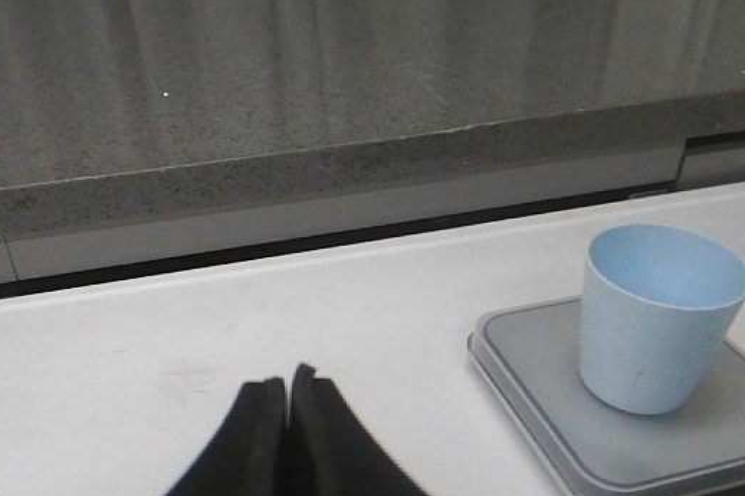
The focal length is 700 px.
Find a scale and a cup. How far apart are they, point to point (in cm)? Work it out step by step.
Scale: pixel (653, 482), depth ≈ 34.7 cm
Cup: pixel (656, 337), depth ≈ 34.5 cm
Difference across the image ≈ 7.1 cm
Depth difference = 34.7 - 34.5 = 0.2 cm
Distance = √(difference across the image² + depth difference²) = √(7.1² + 0.2²) = 7.1 cm
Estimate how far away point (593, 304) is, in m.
0.368
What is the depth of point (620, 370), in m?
0.370
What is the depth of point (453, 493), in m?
0.391
